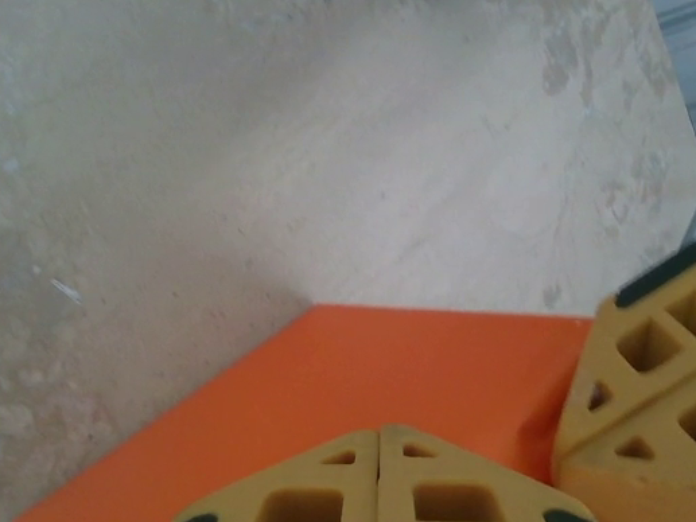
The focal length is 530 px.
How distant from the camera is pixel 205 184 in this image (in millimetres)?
226

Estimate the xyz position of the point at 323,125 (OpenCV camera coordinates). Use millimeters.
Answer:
(-12, -67, 261)

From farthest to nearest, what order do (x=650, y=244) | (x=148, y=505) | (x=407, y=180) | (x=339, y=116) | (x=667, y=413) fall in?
(x=650, y=244), (x=407, y=180), (x=339, y=116), (x=148, y=505), (x=667, y=413)

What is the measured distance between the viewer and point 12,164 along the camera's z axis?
185mm

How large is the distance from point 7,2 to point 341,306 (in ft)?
0.555

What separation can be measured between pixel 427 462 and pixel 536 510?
0.018 m

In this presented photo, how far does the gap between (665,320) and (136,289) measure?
18.1 centimetres

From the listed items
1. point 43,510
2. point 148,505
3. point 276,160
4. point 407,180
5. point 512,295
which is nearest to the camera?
point 148,505

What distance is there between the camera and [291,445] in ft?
0.498

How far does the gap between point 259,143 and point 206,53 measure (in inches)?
1.71

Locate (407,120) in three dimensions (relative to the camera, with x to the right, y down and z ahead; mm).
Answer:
(34, -79, 295)

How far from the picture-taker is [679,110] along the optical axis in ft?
1.702

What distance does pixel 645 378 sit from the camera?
9.7cm

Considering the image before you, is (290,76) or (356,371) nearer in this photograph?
(356,371)

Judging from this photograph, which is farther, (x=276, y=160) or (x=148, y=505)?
(x=276, y=160)

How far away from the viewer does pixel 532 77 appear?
14.45 inches

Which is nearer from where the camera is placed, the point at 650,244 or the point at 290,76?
the point at 290,76

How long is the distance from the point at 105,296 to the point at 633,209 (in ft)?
1.418

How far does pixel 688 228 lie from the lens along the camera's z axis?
20.75 inches

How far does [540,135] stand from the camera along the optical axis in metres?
0.371

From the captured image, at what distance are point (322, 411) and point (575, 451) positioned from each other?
0.282 feet

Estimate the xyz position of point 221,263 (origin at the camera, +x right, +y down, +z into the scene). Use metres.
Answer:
(-0.054, 0.001, 0.229)

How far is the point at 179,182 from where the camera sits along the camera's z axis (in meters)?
0.219
